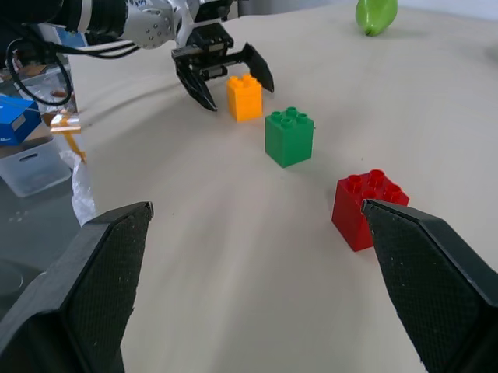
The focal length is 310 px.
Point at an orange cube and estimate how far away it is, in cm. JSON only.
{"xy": [244, 92], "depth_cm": 33.7}
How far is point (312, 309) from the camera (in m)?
0.175
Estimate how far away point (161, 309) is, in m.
0.183
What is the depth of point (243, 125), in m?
0.352
